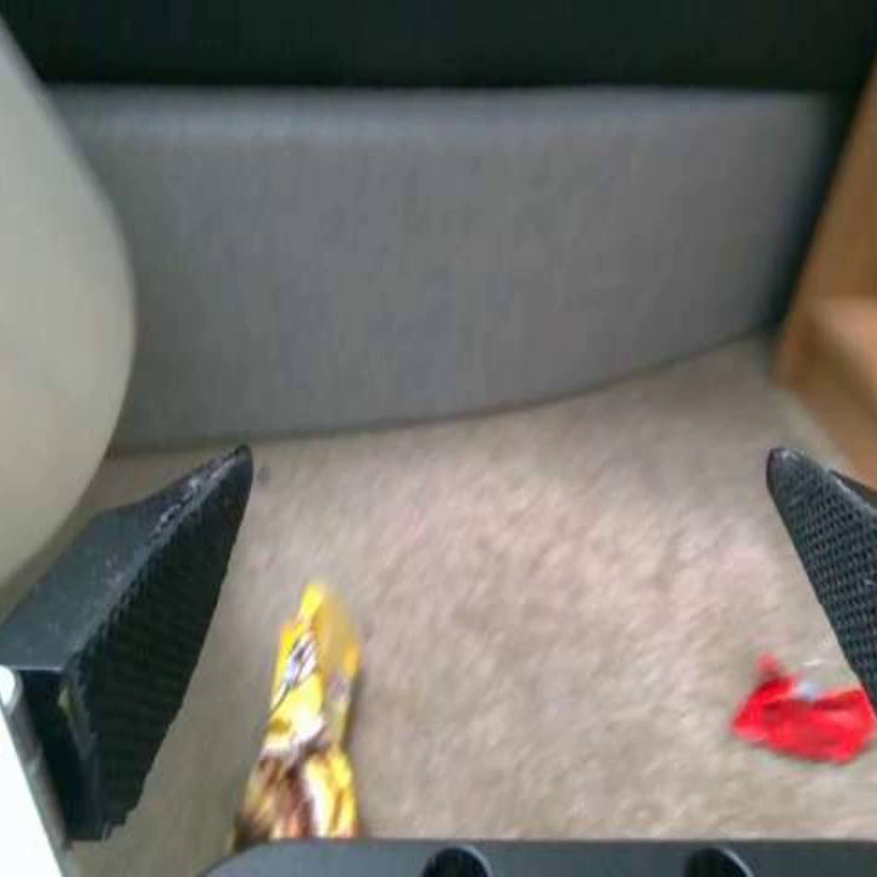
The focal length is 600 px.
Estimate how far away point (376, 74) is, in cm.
35.9
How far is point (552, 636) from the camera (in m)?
0.400
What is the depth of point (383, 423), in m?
0.453
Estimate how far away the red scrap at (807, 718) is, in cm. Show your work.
Physical span ≈ 4.6 cm
Edges: (795, 757), (817, 688)
Span in the image = sqrt((817 - 795)^2 + (757 - 688)^2) = 72 px
Distance from the camera = focal length * physical span / span in the image = 600 * 4.6 / 72 = 38.3 cm
